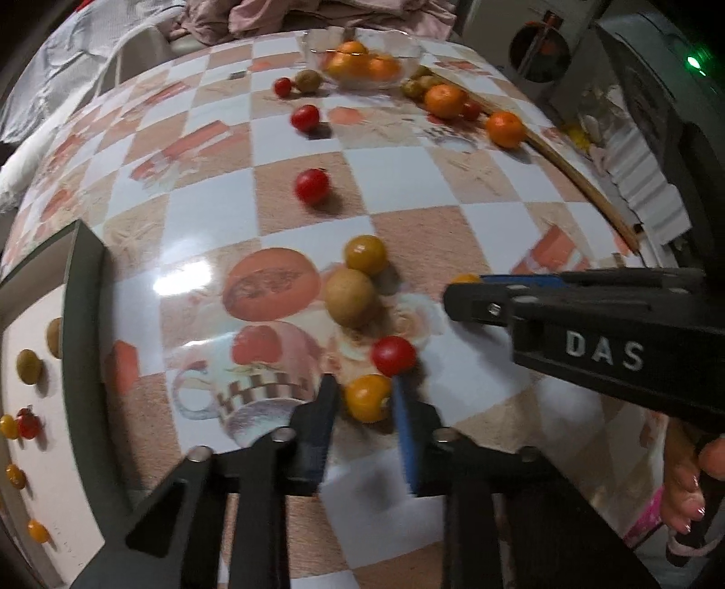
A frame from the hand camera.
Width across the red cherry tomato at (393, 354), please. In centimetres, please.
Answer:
~1.9 cm
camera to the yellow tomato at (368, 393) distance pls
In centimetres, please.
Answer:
~11.2 cm
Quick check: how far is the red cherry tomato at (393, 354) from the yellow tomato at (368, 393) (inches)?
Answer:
~0.8 in
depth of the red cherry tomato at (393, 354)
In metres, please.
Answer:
~0.121 m
